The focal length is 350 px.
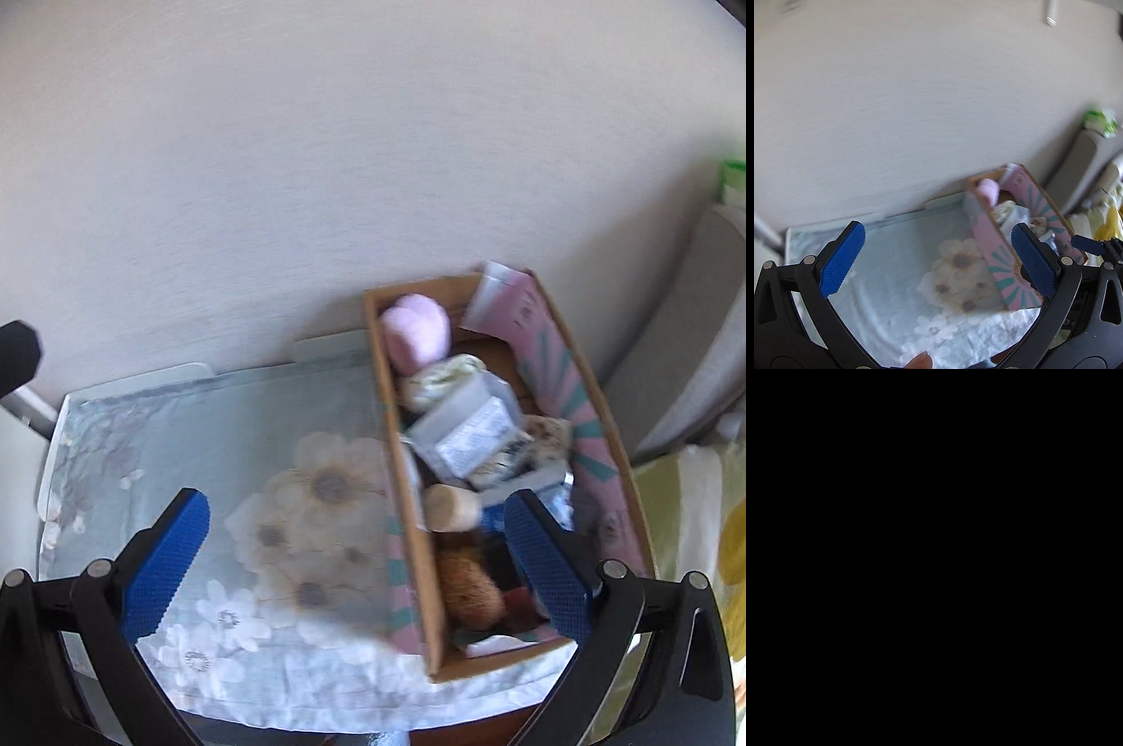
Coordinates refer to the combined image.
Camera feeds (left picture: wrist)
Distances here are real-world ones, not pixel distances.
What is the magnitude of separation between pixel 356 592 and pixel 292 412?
19.4 cm

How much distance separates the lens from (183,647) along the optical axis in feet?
0.735

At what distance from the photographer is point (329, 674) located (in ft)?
0.695

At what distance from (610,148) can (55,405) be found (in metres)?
0.766

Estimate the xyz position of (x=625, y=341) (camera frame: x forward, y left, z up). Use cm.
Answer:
(41.5, -36.5, 5.0)

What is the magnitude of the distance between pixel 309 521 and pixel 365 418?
0.116 metres

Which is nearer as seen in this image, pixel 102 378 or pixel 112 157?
pixel 112 157

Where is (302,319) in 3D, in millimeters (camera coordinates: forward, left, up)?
(362, 72, 55)

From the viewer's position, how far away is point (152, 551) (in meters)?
0.066

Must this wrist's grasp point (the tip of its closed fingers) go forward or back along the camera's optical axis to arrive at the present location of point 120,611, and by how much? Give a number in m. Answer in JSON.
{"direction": "back", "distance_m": 0.079}

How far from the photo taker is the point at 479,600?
0.197m

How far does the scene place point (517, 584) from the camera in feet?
0.649

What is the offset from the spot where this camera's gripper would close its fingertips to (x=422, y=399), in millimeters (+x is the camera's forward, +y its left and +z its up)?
(155, -46, 22)

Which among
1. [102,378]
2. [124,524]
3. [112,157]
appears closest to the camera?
[112,157]

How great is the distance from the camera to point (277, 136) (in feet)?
0.711

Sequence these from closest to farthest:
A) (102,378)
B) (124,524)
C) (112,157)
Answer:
1. (112,157)
2. (124,524)
3. (102,378)

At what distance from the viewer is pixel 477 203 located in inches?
10.79

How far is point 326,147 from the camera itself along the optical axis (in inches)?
8.99

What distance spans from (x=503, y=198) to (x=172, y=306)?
33.6 centimetres

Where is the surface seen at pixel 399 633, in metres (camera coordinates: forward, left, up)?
(0.230, -0.025, -0.210)

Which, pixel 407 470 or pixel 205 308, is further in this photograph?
pixel 205 308

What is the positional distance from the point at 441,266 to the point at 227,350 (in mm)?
249

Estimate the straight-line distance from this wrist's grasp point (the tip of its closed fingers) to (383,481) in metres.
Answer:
0.195

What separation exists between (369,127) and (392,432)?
22.3cm

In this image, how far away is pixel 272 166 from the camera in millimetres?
235

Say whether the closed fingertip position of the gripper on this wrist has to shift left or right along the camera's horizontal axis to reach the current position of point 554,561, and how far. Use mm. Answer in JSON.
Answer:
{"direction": "right", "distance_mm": 52}
